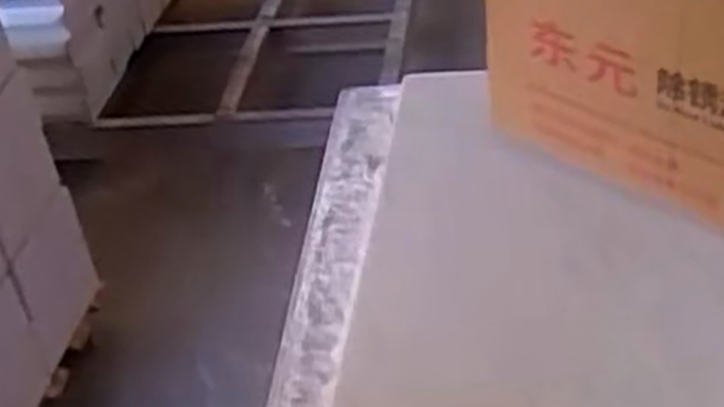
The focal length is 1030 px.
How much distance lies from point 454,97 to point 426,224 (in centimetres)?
17.8

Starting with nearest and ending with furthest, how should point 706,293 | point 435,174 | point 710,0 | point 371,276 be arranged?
1. point 710,0
2. point 706,293
3. point 371,276
4. point 435,174

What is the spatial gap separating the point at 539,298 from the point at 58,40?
1809 mm

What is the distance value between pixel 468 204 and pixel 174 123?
167.6cm

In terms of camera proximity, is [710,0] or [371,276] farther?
[371,276]

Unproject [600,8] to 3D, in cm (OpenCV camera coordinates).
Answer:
(17.0, -13.8, 71.5)

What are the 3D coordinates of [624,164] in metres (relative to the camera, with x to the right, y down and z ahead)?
(0.199, -0.029, 0.769)

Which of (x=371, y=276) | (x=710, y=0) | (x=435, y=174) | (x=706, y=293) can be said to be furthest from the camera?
(x=435, y=174)

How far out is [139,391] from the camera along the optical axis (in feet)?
6.270

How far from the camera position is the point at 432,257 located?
776 millimetres

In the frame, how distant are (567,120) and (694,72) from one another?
13.7cm

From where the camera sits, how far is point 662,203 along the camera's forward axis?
2.482ft

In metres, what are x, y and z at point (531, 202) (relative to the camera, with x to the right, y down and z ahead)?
(0.133, -0.001, 0.804)

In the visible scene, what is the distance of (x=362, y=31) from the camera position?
2692mm

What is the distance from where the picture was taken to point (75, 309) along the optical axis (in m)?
1.697

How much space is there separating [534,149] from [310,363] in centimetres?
26.0

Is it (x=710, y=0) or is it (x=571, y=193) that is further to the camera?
(x=571, y=193)

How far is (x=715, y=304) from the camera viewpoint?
0.683 meters

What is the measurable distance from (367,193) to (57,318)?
0.948 m

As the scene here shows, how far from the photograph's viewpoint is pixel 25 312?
1.645 m

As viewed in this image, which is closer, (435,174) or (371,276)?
(371,276)

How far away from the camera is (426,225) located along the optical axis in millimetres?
809

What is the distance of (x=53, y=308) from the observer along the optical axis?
1669mm
